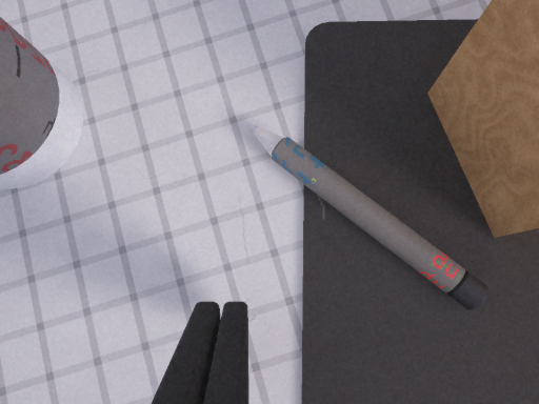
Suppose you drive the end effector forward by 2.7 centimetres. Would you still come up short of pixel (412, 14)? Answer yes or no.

Yes

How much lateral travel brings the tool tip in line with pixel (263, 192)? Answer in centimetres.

Right by 1.2 centimetres

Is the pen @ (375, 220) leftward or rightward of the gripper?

Right

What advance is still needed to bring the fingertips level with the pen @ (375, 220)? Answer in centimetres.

0.8 centimetres

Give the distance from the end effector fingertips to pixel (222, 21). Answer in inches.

4.0 inches

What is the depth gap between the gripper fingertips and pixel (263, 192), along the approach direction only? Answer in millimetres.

25 millimetres

